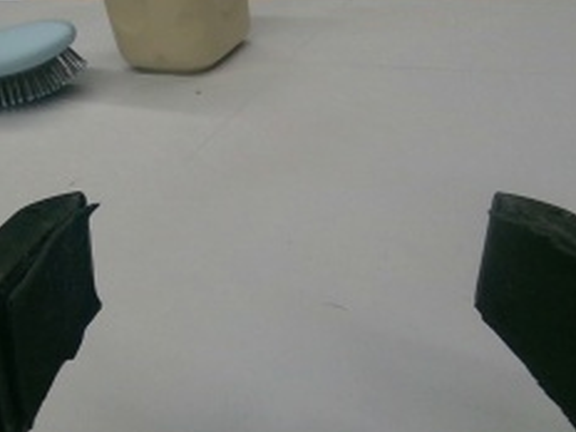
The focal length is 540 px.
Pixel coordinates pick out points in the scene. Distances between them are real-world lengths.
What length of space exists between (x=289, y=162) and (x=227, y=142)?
41 millimetres

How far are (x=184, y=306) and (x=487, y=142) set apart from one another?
0.161 m

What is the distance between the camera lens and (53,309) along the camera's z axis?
0.260 ft

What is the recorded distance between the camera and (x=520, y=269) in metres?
0.091

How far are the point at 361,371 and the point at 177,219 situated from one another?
0.108m

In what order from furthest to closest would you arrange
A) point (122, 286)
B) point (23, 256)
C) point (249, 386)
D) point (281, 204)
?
point (281, 204)
point (122, 286)
point (249, 386)
point (23, 256)

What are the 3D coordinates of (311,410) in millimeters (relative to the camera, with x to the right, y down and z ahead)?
(6, 56, 155)

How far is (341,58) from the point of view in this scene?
361 mm

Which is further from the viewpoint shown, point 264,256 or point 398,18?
point 398,18

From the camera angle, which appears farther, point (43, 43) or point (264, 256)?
point (43, 43)

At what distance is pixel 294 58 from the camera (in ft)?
1.214

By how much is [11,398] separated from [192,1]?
12.14 inches

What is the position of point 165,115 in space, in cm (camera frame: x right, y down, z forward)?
(-7.4, -6.0, 31.9)

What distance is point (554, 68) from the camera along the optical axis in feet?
1.035

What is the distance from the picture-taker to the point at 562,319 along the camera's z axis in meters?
0.083

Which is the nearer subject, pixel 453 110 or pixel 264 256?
pixel 264 256

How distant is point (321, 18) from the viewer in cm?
43.2

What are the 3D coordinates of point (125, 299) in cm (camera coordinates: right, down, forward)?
(-6.1, 3.1, 19.7)

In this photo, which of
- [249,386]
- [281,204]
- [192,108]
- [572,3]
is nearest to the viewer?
[249,386]

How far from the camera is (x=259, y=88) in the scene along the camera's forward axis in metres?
0.336

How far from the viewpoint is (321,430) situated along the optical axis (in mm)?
151

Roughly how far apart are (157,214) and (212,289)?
57 mm

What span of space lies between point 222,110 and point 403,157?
116 mm
